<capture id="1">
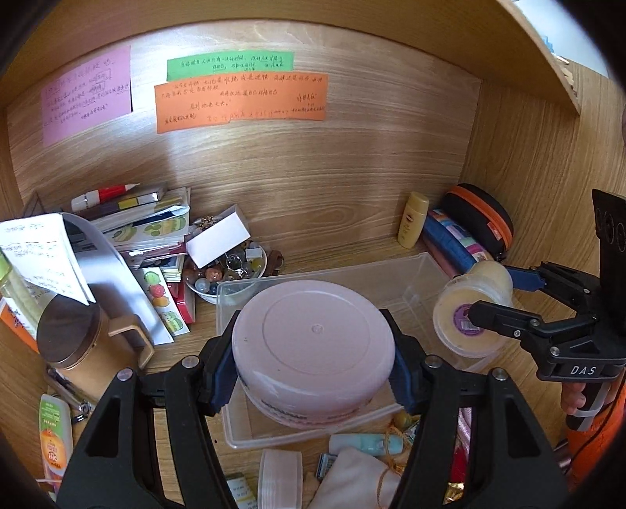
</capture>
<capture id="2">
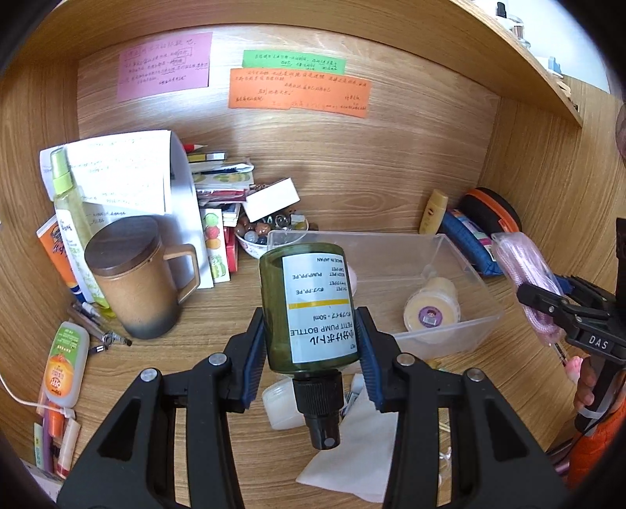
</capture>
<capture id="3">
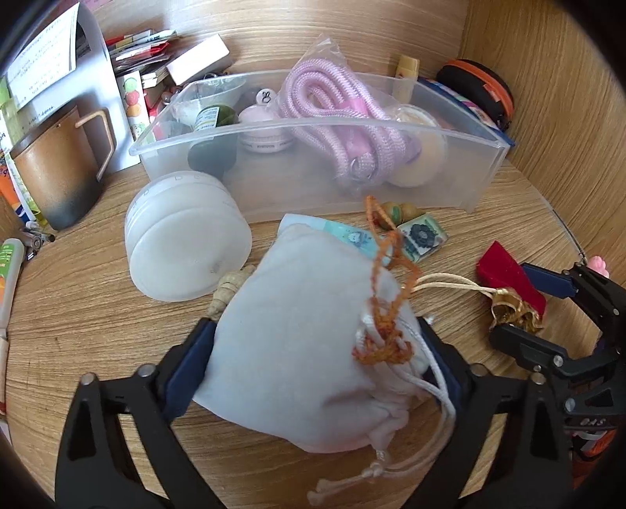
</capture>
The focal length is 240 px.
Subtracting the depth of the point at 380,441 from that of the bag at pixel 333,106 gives 7.9 cm.
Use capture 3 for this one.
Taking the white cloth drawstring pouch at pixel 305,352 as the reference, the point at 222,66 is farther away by 14.4 cm.
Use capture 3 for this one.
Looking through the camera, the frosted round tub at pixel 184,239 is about 9.3 cm away.
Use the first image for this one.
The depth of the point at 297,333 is 8.5 cm.
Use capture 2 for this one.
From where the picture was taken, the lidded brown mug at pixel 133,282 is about 17.4 cm away.
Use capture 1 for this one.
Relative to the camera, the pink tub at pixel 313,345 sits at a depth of 8.2 cm.
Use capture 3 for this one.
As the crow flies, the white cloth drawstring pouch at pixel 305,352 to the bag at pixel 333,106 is 16.2 cm.
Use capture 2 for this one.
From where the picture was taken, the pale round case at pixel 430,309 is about 23.9 cm away.
